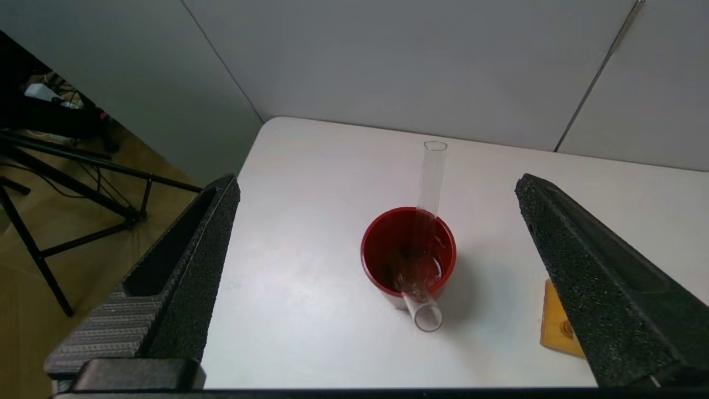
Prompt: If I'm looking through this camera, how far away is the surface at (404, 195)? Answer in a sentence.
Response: The estimated depth of the surface at (404, 195) from the camera is 43.8 centimetres.

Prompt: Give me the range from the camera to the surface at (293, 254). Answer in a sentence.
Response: The surface at (293, 254) appears at a camera distance of 43.1 centimetres.

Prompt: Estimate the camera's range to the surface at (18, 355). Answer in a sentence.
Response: Relative to the camera, the surface at (18, 355) sits at a depth of 132.7 centimetres.

